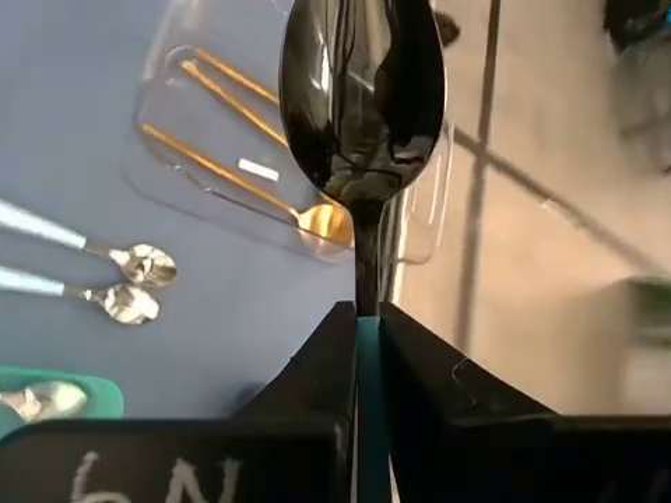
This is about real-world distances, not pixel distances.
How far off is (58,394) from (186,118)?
235mm

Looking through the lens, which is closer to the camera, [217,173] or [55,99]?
[55,99]

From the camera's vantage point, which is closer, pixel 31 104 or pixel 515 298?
pixel 31 104

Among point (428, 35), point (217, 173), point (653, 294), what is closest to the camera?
point (428, 35)

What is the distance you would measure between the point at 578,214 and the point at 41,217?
257.1 cm

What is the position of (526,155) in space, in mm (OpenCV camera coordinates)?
(926, -466, 2213)

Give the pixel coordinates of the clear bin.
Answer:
(214, 161)

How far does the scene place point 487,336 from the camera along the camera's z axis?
1862mm

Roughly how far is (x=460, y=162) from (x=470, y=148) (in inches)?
4.10

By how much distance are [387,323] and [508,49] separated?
2540 millimetres

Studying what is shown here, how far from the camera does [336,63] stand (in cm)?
10.2

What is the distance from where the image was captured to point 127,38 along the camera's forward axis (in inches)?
14.48

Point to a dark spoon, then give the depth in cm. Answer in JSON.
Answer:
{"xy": [362, 97], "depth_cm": 10.3}

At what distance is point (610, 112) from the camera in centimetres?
279.3

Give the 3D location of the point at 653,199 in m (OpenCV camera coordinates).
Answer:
(2.071, -0.343, 2.962)

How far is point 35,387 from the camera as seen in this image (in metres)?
0.296

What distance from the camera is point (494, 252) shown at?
196.1cm

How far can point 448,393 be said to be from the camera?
6.5cm

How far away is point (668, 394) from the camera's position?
2695 mm
